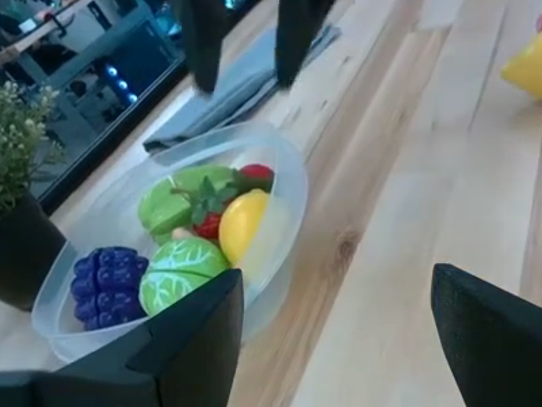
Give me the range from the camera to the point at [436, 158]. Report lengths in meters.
0.281 meters

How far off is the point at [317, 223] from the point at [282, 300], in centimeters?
6.6 centimeters

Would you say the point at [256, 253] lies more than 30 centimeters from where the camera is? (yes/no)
no

